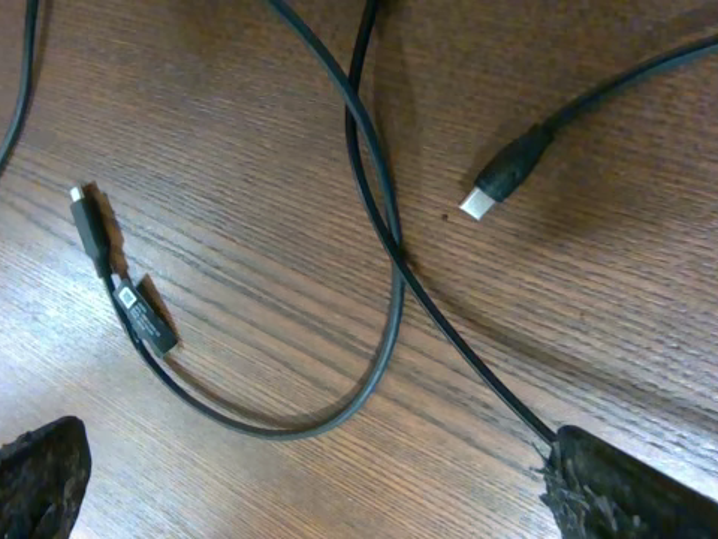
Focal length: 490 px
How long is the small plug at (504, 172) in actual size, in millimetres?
30 mm
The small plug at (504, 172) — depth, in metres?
0.13 m
